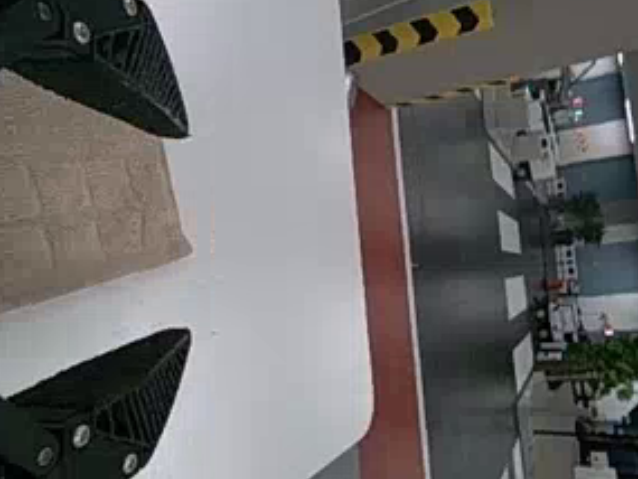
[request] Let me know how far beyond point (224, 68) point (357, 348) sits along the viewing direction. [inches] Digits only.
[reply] 5.5
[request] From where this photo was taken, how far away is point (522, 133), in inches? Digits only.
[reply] 307.2
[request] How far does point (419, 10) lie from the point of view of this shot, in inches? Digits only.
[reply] 82.9
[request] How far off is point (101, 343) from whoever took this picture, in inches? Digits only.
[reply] 10.9
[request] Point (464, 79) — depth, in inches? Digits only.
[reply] 102.5
